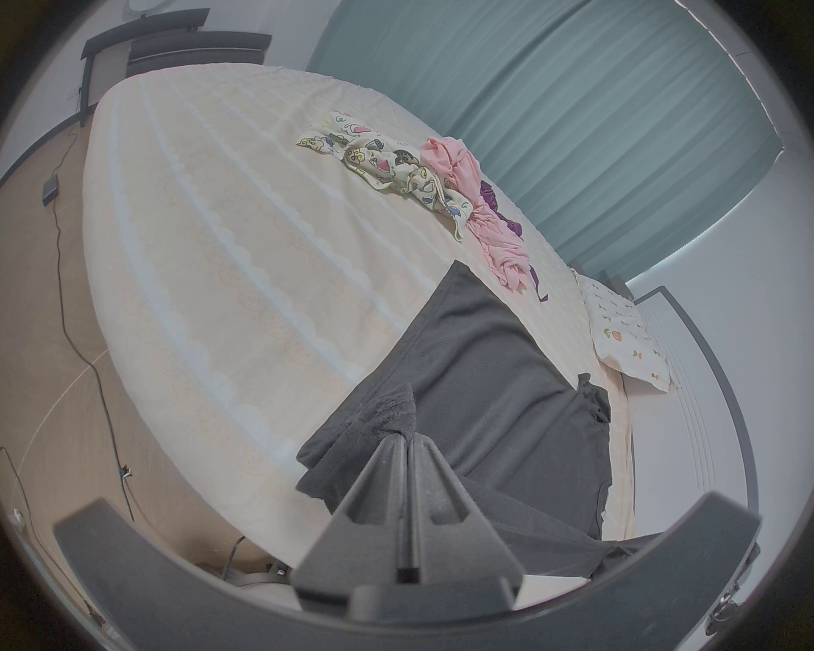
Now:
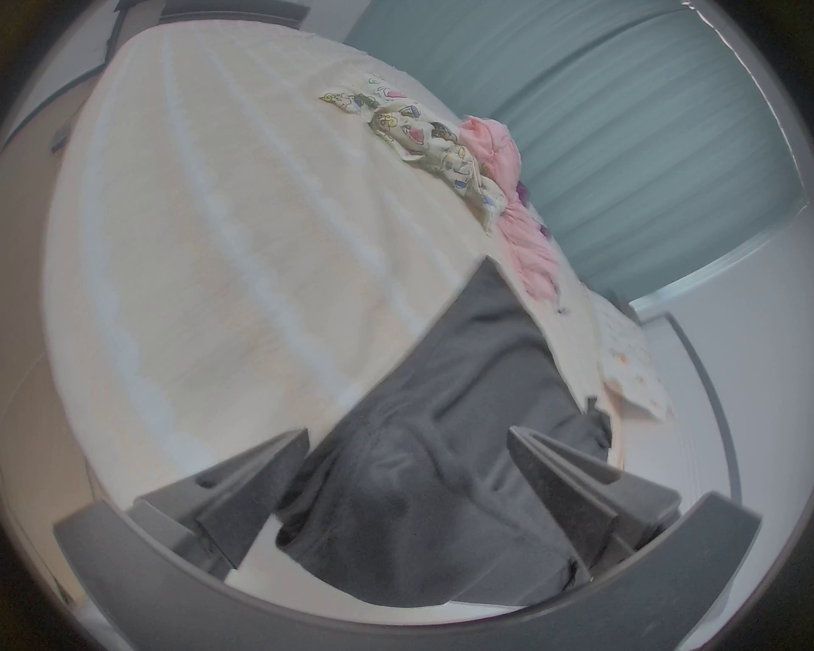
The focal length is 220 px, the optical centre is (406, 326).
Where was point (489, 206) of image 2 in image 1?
[453, 216]
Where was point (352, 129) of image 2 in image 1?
[329, 170]
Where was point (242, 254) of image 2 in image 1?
[266, 289]
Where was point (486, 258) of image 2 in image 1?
[455, 263]
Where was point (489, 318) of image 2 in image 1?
[462, 312]
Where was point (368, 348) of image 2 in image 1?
[364, 344]
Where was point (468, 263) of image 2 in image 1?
[440, 271]
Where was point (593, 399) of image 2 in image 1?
[585, 376]
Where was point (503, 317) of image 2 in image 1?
[477, 309]
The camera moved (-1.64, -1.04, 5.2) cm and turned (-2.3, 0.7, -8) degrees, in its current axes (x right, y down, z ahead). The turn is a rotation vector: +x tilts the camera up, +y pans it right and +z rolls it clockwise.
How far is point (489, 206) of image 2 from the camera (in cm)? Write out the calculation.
In image 1: (453, 216)
Lens distortion: too large to triangulate
Depth by eye ≈ 29.5 cm
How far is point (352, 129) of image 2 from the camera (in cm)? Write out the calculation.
In image 1: (329, 170)
Lens distortion: too large to triangulate
Depth by eye ≈ 21.4 cm
